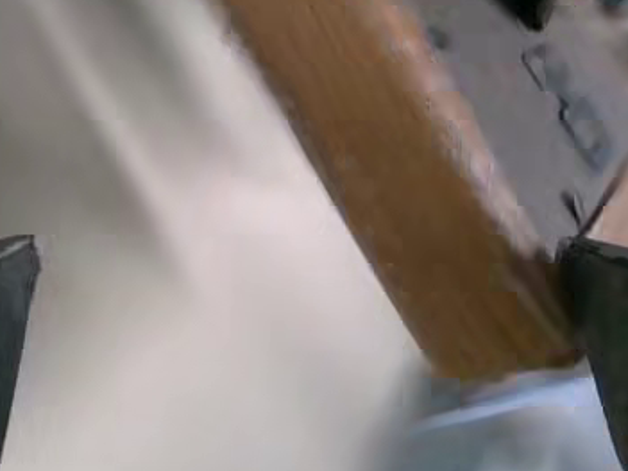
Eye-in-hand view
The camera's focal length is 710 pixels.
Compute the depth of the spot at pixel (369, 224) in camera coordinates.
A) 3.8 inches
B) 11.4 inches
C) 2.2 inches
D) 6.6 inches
A
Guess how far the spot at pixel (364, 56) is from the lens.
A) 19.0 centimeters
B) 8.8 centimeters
B
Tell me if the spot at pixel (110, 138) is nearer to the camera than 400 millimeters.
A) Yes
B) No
A
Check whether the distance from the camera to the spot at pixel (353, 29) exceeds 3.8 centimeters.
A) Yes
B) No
A
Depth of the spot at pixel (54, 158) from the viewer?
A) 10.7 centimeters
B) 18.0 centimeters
B
